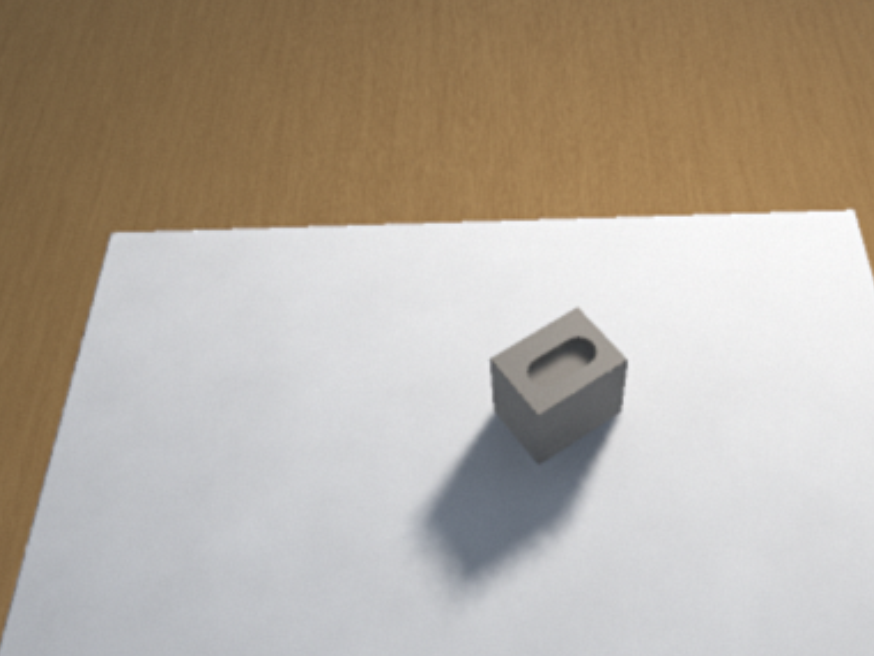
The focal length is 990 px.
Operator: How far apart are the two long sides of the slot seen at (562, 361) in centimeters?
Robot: 2.2
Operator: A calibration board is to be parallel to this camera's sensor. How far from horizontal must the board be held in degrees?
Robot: 37
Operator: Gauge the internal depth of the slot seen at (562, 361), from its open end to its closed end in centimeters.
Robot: 0.7
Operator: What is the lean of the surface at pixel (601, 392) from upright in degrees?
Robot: 1
